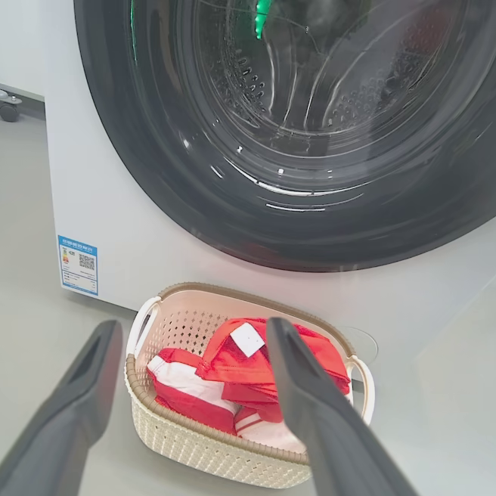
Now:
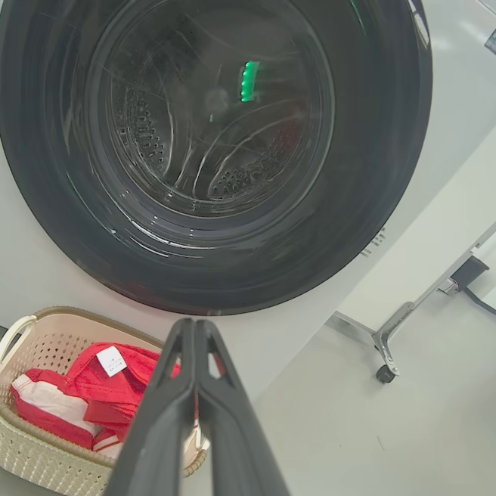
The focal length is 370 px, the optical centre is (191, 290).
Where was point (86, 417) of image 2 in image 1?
[224, 396]
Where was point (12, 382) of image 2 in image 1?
[147, 365]
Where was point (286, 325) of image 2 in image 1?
[449, 271]
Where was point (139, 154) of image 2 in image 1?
[241, 94]
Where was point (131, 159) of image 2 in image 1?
[232, 102]
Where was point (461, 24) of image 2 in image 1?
out of view
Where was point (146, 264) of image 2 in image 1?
[267, 222]
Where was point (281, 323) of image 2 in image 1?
[443, 268]
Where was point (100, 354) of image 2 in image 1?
[234, 333]
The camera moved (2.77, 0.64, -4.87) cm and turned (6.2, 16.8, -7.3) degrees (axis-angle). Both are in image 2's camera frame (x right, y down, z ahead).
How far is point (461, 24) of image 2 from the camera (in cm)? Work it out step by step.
Match in image 1: out of view, so can't triangulate
Depth by eye ≈ 36.9 cm
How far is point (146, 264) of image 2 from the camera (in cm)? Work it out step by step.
Match in image 1: (267, 222)
Lens distortion: small
With the camera's turn undone = (267, 222) rotated by (-6.2, -16.8, 7.3) degrees = (163, 267)
Shift in x = 163 − 146 = 17 px
Pixels from centre = 163 − 191 = -28 px
Depth = (focal length × move right − pixels from centre × move ahead) ÷ shift = (370 × 2.77 − (-28) × (-4.87)) ÷ 17 = (1024.9 − 136.36) ÷ 17 = 888.54 ÷ 17 = 52.3 cm
